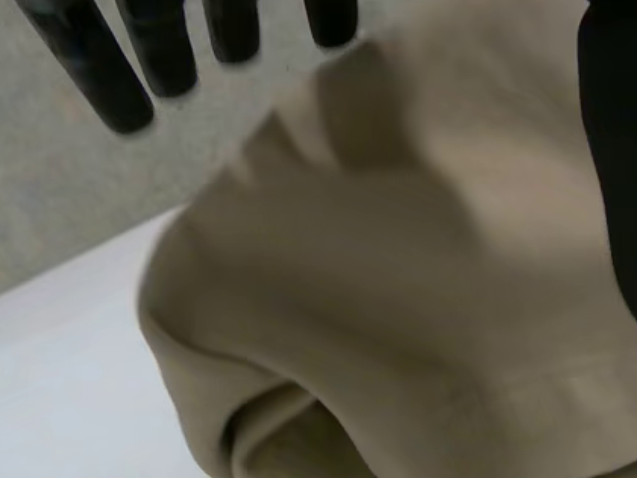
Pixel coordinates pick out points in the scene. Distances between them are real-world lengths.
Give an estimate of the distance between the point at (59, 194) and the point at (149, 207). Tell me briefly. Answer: roughly 9.5 cm
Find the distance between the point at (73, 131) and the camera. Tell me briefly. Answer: That's 64.9 cm.
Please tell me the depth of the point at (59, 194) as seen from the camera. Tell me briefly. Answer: It's roughly 66.8 cm from the lens.
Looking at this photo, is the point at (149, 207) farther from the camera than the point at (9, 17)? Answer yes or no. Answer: yes
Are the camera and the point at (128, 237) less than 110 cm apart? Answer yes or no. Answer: yes
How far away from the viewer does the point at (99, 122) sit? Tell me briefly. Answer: The camera is 65.3 cm from the point at (99, 122).
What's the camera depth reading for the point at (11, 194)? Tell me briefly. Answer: Its depth is about 65.4 cm.
